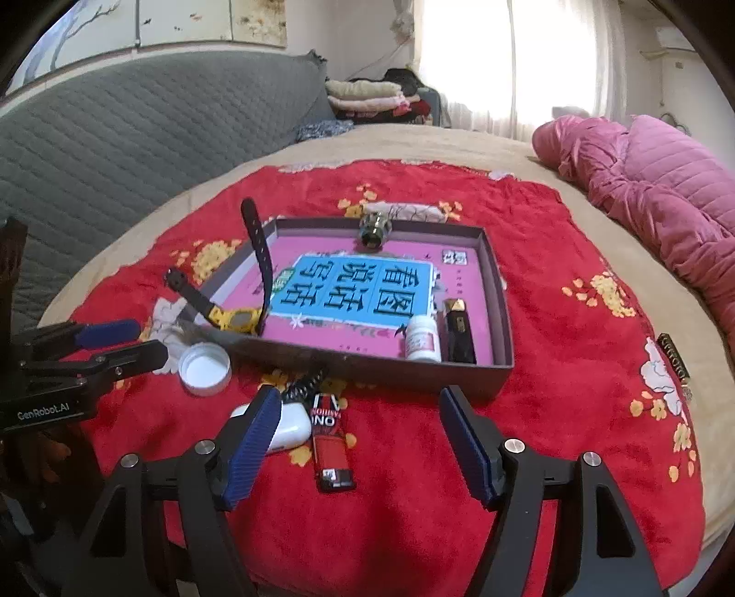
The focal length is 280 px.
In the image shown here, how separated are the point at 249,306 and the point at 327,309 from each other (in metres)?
0.091

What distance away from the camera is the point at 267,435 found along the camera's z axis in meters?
0.096

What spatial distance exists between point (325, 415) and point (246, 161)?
1157 mm

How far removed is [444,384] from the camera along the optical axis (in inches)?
7.97

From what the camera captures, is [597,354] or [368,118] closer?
[597,354]

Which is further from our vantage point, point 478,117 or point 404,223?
point 478,117

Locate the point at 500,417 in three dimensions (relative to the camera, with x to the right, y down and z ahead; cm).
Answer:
(10.6, 7.8, 18.9)

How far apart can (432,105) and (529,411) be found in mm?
2766

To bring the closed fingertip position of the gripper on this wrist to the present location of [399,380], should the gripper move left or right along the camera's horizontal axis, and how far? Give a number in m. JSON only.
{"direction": "right", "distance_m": 0.027}

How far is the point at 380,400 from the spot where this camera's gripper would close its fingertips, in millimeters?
93

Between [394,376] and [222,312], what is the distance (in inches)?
7.06

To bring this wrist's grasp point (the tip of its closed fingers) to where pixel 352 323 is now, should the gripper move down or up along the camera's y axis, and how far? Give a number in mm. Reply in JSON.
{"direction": "up", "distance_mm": 29}

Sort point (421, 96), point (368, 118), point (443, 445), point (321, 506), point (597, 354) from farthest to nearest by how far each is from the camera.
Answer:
point (421, 96)
point (368, 118)
point (597, 354)
point (443, 445)
point (321, 506)

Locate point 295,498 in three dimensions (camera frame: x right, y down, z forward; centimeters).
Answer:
(-4.3, 12.0, 15.4)

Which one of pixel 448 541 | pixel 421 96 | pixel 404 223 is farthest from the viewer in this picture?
pixel 421 96

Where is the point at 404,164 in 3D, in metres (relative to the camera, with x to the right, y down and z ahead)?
(0.114, -0.403, 0.676)

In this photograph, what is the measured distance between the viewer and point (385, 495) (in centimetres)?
15.5

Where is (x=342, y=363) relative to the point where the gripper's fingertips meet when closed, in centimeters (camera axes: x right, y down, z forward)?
(-1.6, 0.0, 8.2)

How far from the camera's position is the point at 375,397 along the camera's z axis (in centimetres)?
21.8

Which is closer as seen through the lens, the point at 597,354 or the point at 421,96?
the point at 597,354

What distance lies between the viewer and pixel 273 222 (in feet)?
1.316

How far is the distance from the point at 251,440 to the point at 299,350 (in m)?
0.130

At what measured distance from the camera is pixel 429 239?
366 millimetres

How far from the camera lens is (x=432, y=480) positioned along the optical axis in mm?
161

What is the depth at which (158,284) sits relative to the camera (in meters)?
0.357

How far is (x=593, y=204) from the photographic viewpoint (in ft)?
1.809

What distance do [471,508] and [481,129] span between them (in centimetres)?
299.0
